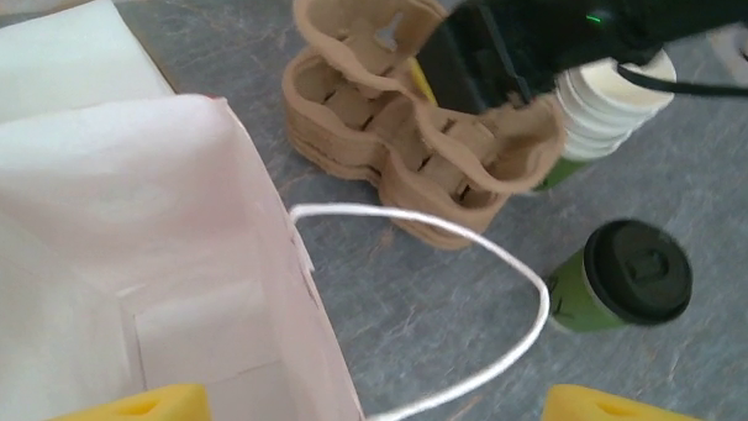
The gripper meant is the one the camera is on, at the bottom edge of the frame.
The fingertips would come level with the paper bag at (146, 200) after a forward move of 0.153 metres.
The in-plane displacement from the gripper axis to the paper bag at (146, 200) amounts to 0.115 metres left and 0.022 metres down.
